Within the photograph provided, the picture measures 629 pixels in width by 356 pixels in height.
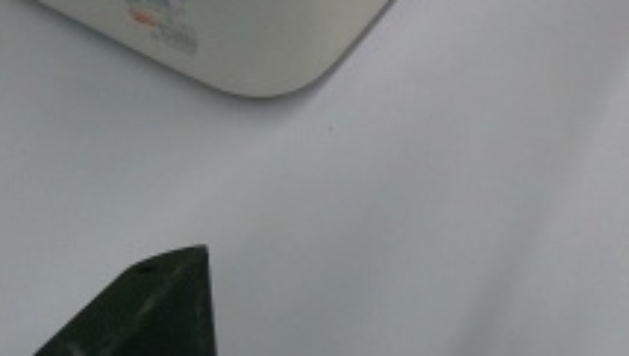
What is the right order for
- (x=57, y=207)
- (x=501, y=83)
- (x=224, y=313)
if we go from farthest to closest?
(x=501, y=83), (x=57, y=207), (x=224, y=313)

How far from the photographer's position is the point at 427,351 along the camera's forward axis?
0.188 meters

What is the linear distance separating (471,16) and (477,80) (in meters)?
0.034

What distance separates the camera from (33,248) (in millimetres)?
213

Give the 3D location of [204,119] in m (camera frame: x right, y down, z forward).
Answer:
(-0.039, -0.020, 0.239)

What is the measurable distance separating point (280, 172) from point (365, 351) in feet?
0.230

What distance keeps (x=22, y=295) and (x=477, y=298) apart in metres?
0.141

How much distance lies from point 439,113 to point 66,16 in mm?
148

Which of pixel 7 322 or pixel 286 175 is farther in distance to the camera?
pixel 286 175

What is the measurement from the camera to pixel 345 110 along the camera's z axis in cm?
23.9

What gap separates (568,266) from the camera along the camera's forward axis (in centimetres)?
20.1

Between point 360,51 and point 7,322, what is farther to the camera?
point 360,51

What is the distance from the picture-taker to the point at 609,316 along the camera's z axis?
0.191m

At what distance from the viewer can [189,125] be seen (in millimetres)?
237

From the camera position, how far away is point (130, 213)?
219mm

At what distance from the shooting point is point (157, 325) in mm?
83

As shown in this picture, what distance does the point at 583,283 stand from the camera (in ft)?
0.647

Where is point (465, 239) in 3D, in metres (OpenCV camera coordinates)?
(0.051, 0.021, 0.208)

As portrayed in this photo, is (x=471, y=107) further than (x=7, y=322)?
Yes

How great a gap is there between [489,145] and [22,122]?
16.6 centimetres

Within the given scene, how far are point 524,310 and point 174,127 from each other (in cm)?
13.6

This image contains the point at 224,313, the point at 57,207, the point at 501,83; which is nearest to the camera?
the point at 224,313

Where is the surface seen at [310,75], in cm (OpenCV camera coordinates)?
(-0.1, -3.6, 23.2)
